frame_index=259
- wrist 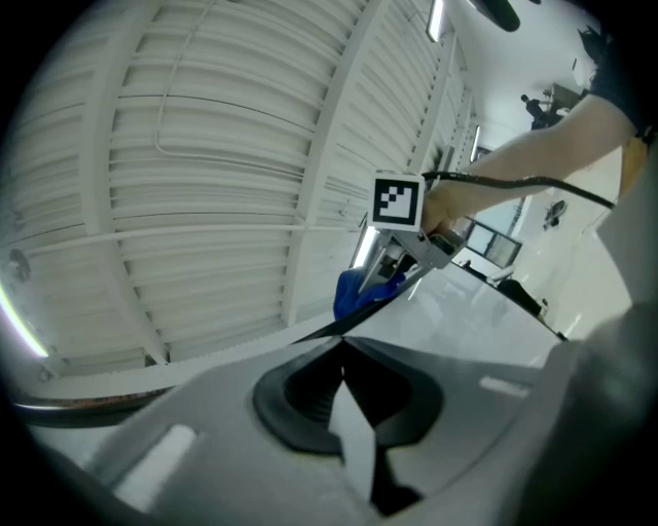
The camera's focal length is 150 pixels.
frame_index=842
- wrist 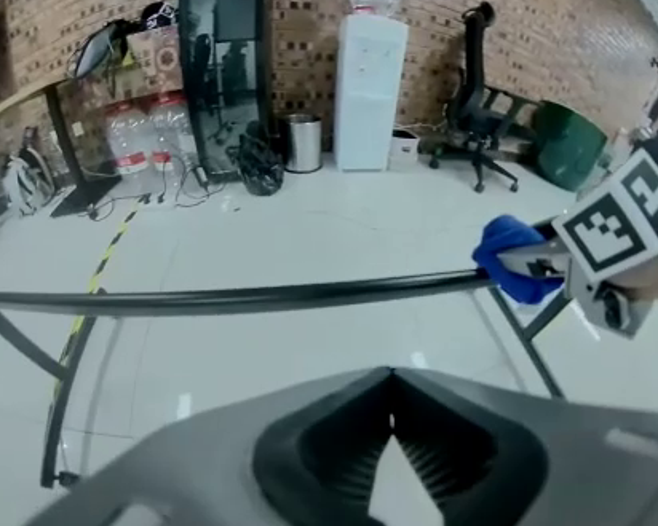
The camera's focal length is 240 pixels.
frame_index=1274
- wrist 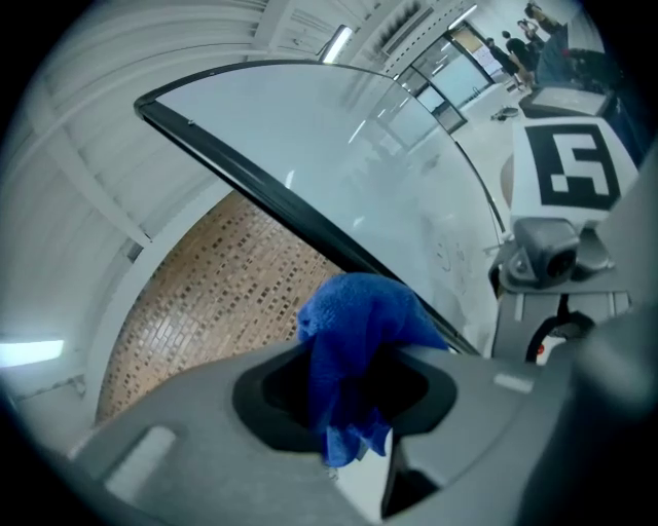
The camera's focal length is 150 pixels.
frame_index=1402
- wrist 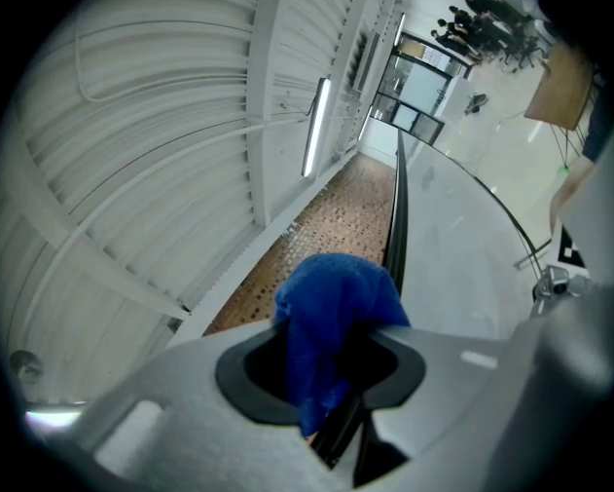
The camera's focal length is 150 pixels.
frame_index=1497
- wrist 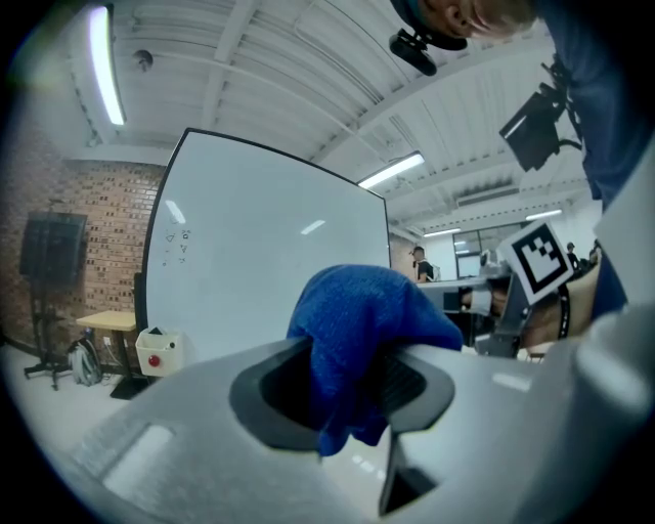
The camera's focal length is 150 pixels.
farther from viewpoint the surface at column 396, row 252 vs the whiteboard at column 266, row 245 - The surface at column 396, row 252.
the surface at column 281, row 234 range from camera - 0.531 m.
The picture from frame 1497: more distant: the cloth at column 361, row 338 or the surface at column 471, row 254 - The surface at column 471, row 254.
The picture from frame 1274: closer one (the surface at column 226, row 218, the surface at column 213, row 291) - The surface at column 213, row 291.
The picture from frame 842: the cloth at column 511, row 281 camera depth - 0.229 m.
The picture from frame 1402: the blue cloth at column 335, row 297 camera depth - 0.077 m.
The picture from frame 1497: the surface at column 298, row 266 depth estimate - 0.564 m.
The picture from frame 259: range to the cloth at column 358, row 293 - 0.237 m.
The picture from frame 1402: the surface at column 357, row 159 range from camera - 4.017 m.
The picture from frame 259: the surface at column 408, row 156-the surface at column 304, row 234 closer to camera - The surface at column 304, row 234.
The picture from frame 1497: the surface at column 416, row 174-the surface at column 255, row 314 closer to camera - The surface at column 255, row 314.
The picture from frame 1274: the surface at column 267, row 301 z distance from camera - 1.284 m.
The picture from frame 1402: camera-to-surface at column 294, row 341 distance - 0.075 m.
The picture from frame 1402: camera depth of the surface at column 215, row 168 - 0.984 m.
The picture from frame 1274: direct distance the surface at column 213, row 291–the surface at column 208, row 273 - 0.164 m.
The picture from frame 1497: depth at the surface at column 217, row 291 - 0.388 m.
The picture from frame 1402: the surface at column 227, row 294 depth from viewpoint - 1.323 m.
